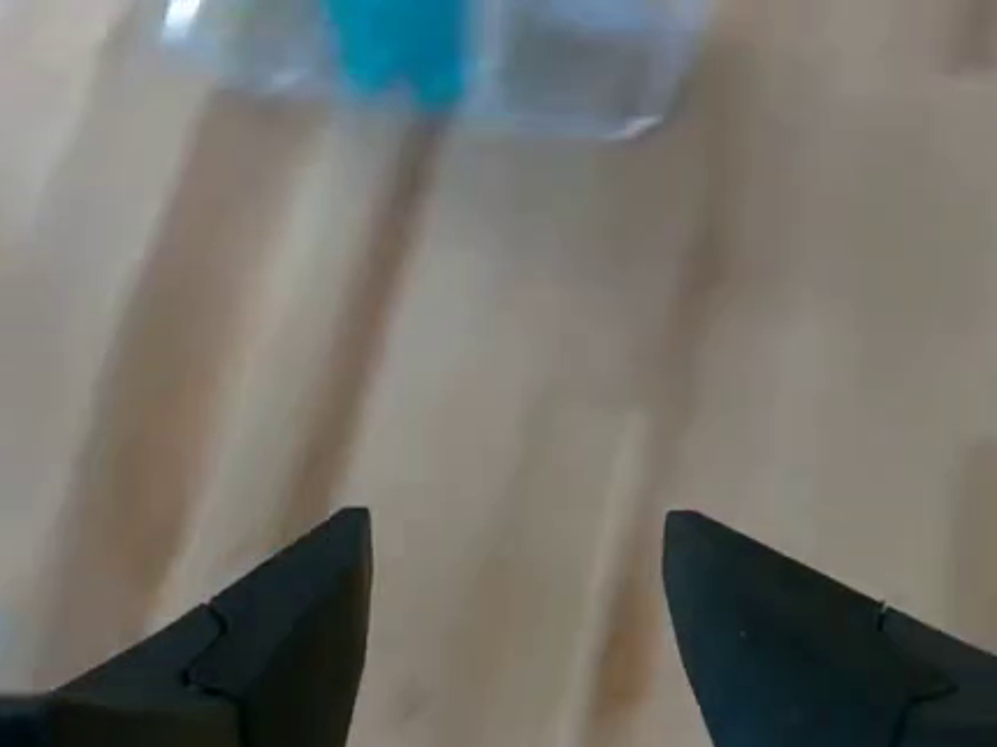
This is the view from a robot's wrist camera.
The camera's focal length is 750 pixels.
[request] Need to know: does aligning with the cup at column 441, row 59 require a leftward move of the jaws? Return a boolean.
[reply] True
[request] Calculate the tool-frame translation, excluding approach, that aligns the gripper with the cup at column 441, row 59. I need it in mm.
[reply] To center the cup at column 441, row 59 on the tool axis, the gripper moves 12 mm to the left and 84 mm up.
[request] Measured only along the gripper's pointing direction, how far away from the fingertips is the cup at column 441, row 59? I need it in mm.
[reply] Depth-wise, along the approach, the cup at column 441, row 59 lies in front of the fingers by 170 mm.
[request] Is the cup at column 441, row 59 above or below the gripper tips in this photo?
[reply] The cup at column 441, row 59 appears above the gripper tips in the photo.
